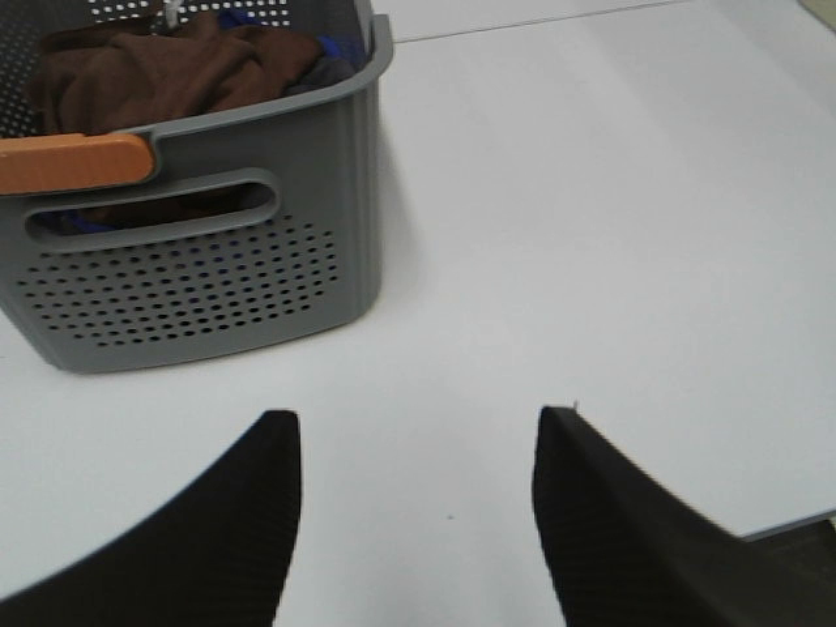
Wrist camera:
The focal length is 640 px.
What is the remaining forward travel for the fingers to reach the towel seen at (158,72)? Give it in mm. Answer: about 337 millimeters
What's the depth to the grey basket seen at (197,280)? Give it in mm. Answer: about 370 millimeters
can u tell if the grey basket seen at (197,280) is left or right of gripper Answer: left
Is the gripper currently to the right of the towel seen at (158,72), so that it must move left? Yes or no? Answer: yes
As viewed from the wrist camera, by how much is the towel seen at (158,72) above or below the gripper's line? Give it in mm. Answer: 52 millimeters up
